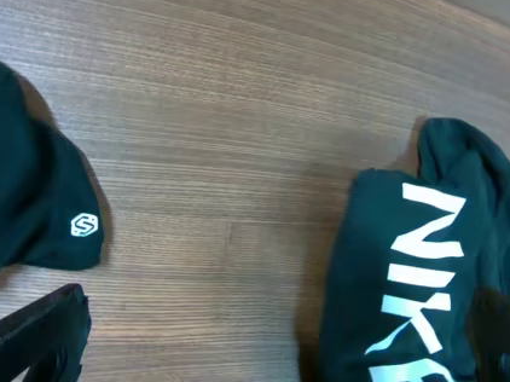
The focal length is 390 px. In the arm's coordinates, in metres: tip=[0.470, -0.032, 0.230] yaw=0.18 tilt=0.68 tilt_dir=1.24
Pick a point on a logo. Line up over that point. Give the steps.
Logo: pixel (85, 220)
Going straight down, the gripper lands at: (169, 240)
Gap right in the image: about -0.062 m
Gap up in the image: about 0.015 m
Image right, in the arm's axes = (cos(yaw), sin(yaw)) = (cos(0.18), sin(0.18)) = (0.984, 0.179)
Image up, in the arm's axes = (-sin(yaw), cos(yaw)) = (-0.179, 0.984)
Move = gap right * image right + gap up * image up = -0.062 * (0.984, 0.179) + 0.015 * (-0.179, 0.984) = (-0.064, 0.004) m
Goal = tip + move = (0.470, -0.032) + (-0.064, 0.004) = (0.406, -0.028) m
Length of the move = sqrt((-0.064)^2 + 0.004^2) = 0.064 m
Lined up to begin with (within 0.02 m)? 0.064 >= 0.02, so no
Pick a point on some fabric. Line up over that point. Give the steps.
Fabric: pixel (434, 226)
Going straight down, the gripper lands at: (169, 240)
Gap right in the image: about 0.222 m
Gap up in the image: about 0.012 m
Image right, in the arm's axes = (cos(yaw), sin(yaw)) = (cos(0.18), sin(0.18)) = (0.984, 0.179)
Image up, in the arm's axes = (-sin(yaw), cos(yaw)) = (-0.179, 0.984)
Move = gap right * image right + gap up * image up = 0.222 * (0.984, 0.179) + 0.012 * (-0.179, 0.984) = (0.216, 0.052) m
Goal = tip + move = (0.470, -0.032) + (0.216, 0.052) = (0.686, 0.020) m
Length of the move = sqrt(0.216^2 + 0.052^2) = 0.222 m
Lined up to begin with (within 0.02 m)? 0.222 >= 0.02, so no
